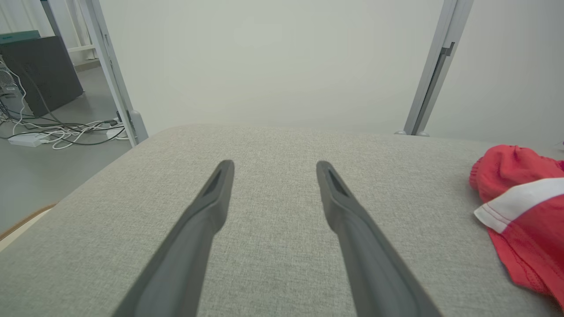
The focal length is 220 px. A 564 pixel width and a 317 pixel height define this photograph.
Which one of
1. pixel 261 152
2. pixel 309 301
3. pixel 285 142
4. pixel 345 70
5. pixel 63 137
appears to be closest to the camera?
pixel 309 301

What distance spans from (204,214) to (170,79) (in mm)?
777

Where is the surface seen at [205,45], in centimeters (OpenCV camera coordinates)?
(-22.6, -32.5, 63.5)

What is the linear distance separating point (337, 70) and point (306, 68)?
0.089 meters

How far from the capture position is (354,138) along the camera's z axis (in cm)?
37.7

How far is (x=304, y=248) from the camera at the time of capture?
0.634ft

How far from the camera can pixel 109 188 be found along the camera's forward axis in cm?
27.4

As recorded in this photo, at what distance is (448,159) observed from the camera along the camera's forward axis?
313mm

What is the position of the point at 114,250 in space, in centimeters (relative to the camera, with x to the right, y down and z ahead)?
(-15.7, 9.1, 19.7)

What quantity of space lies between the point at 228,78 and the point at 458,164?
0.620m

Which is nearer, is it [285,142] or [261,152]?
[261,152]

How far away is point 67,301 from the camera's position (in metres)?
0.159

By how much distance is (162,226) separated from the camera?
218 mm

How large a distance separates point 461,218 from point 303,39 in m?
0.543

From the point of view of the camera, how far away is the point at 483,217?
205 millimetres

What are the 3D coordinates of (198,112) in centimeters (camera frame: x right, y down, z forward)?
(-29.5, -14.8, 76.6)

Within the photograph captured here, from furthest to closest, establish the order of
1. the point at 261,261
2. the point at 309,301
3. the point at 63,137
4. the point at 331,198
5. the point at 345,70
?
the point at 63,137 → the point at 345,70 → the point at 261,261 → the point at 309,301 → the point at 331,198

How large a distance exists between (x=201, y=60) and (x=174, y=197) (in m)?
0.549

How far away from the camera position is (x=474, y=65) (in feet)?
1.801

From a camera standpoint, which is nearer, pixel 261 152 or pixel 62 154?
pixel 261 152

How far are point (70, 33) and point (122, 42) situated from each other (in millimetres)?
2922

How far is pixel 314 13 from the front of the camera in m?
0.548

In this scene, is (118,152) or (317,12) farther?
(118,152)
